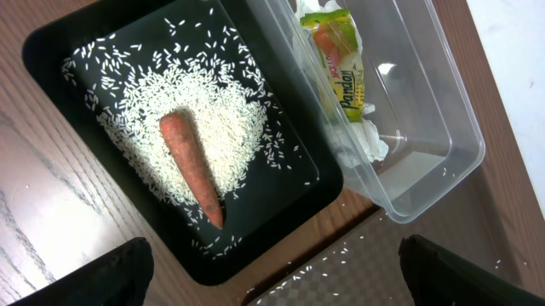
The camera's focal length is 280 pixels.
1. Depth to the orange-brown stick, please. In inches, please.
10.5 in
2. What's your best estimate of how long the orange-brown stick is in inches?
4.7 in
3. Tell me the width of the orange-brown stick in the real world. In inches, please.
0.9 in
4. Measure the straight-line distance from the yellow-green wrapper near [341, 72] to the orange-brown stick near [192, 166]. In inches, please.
7.1 in
